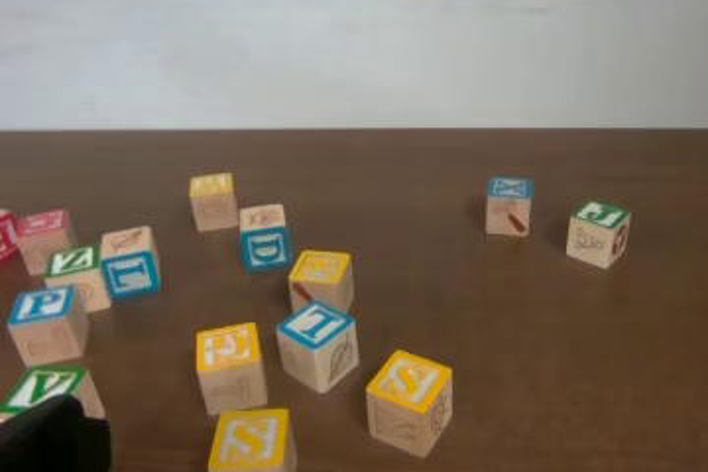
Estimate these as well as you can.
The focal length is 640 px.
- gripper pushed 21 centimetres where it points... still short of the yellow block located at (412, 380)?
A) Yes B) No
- B) No
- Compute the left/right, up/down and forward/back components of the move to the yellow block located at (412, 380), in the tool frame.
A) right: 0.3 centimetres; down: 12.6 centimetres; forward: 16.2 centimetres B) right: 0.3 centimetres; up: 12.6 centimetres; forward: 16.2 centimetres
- A) right: 0.3 centimetres; down: 12.6 centimetres; forward: 16.2 centimetres
